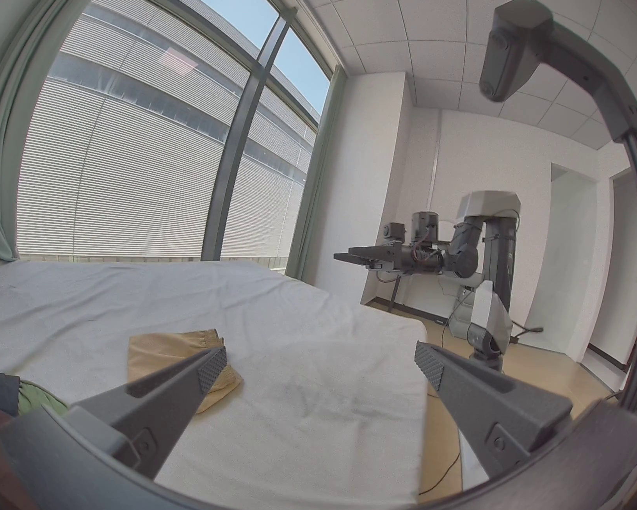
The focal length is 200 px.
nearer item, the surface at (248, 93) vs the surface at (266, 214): the surface at (248, 93)
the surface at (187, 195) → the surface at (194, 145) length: 0.36 meters
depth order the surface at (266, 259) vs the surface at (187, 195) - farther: the surface at (266, 259)
